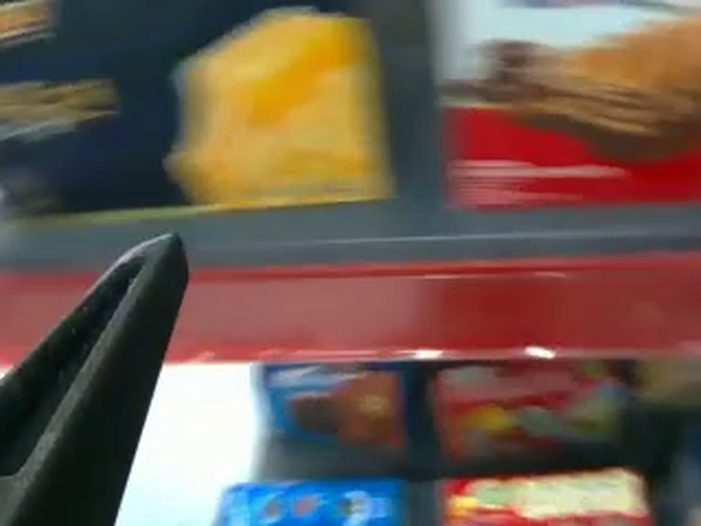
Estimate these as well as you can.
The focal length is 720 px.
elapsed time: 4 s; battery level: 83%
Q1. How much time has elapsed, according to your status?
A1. The elapsed time is 4 s.

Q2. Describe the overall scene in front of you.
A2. I see a blurry view of what looks like shelving stocked with colourful packages, split by a long horizontal band. Large packages with pictures on them are above the band, and smaller blue and red ones are below it. A black, pointed part of my gripper reaches in from the left.

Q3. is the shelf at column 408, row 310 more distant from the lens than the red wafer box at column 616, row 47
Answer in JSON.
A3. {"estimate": true}

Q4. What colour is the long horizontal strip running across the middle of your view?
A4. Red

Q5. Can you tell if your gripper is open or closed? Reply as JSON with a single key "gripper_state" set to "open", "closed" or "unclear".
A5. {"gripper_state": "unclear"}

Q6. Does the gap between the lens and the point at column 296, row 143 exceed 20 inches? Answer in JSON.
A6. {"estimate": false}

